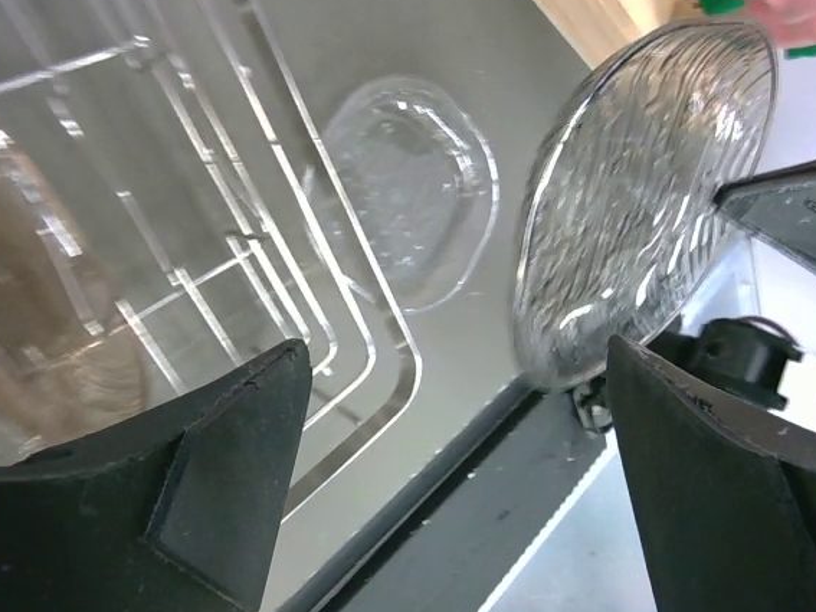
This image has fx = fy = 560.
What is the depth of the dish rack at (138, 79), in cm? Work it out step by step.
True span ≈ 13.8 cm
Edge pixels: (88, 249), (318, 135)
Span in pixels = √((318 − 88)² + (249 − 135)²) = 257 px
Distance = focal length × true span / span in pixels = 560 × 13.8 / 257 = 30.1 cm
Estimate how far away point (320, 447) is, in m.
0.368
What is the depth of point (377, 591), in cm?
41.2
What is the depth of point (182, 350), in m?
0.304
